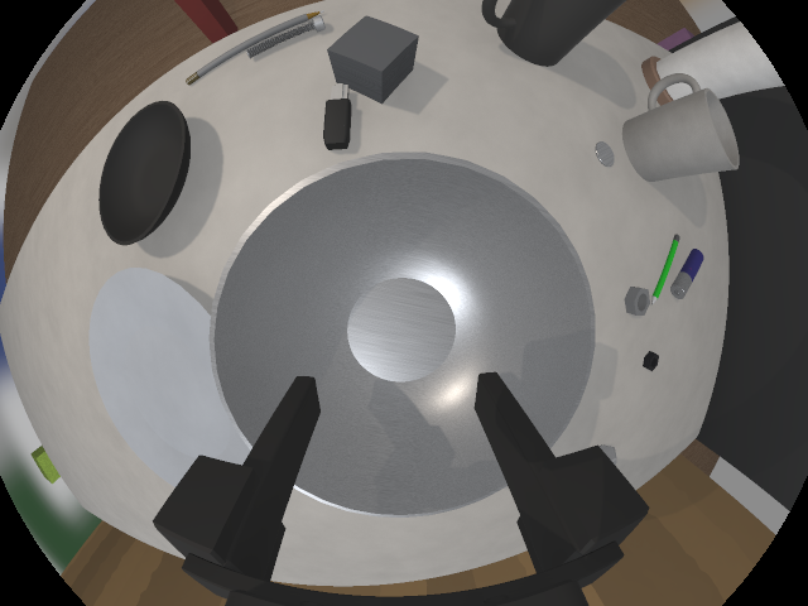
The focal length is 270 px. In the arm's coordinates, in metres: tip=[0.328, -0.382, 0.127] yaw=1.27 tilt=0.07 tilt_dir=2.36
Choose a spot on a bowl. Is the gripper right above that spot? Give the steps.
Bowl: at (402, 326)
Where the gripper would land: (393, 351)
Gap right in the image: about 0.006 m
Gap up in the image: about 0.019 m
Image right, in the arm's axes = (cos(yaw), sin(yaw)) = (cos(1.27), sin(1.27)) = (0.296, 0.955)
Image up, in the arm's axes = (-sin(yaw), cos(yaw)) = (-0.955, 0.296)
Move = gap right * image right + gap up * image up = 0.006 * (0.296, 0.955) + 0.019 * (-0.955, 0.296) = (-0.016, 0.011) m
Target = tip + move = (0.328, -0.382) + (-0.016, 0.011) = (0.312, -0.371) m
Length of the move = sqrt((-0.016)^2 + 0.011^2) = 0.019 m
Lined up (within 0.02 m)? 0.019 < 0.02, so yes
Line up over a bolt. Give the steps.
Bolt: at (288, 35)
Where the gripper would land: (393, 351)
Gap right in the image: about -0.083 m
Gap up in the image: about 0.257 m
Image right, in the arm's axes = (cos(yaw), sin(yaw)) = (cos(1.27), sin(1.27)) = (0.296, 0.955)
Image up, in the arm's axes = (-sin(yaw), cos(yaw)) = (-0.955, 0.296)
Move = gap right * image right + gap up * image up = -0.083 * (0.296, 0.955) + 0.257 * (-0.955, 0.296) = (-0.270, -0.003) m
Target = tip + move = (0.328, -0.382) + (-0.270, -0.003) = (0.058, -0.385) m
Length of the move = sqrt((-0.270)^2 + (-0.003)^2) = 0.270 m
Lined up to begin with (within 0.02 m)? 0.270 >= 0.02, so no
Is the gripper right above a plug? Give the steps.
Plug: at (337, 119)
Where the gripper would land: (393, 351)
Gap right in the image: about -0.035 m
Gap up in the image: about 0.159 m
Image right, in the arm's axes = (cos(yaw), sin(yaw)) = (cos(1.27), sin(1.27)) = (0.296, 0.955)
Image up, in the arm's axes = (-sin(yaw), cos(yaw)) = (-0.955, 0.296)
Move = gap right * image right + gap up * image up = -0.035 * (0.296, 0.955) + 0.159 * (-0.955, 0.296) = (-0.162, 0.014) m
Target = tip + move = (0.328, -0.382) + (-0.162, 0.014) = (0.166, -0.368) m
Length of the move = sqrt((-0.162)^2 + 0.014^2) = 0.163 m
Lined up (within 0.02 m)? 0.163 >= 0.02, so no
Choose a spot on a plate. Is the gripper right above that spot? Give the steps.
Plate: at (159, 374)
Where the gripper would land: (393, 351)
Gap right in the image: about -0.225 m
Gap up in the image: about -0.028 m
Image right, in the arm's axes = (cos(yaw), sin(yaw)) = (cos(1.27), sin(1.27)) = (0.296, 0.955)
Image up, in the arm's axes = (-sin(yaw), cos(yaw)) = (-0.955, 0.296)
Move = gap right * image right + gap up * image up = -0.225 * (0.296, 0.955) + (-0.028) * (-0.955, 0.296) = (-0.040, -0.223) m
Target = tip + move = (0.328, -0.382) + (-0.040, -0.223) = (0.288, -0.605) m
Length of the move = sqrt((-0.040)^2 + (-0.223)^2) = 0.227 m
Lined up (within 0.02 m)? 0.227 >= 0.02, so no
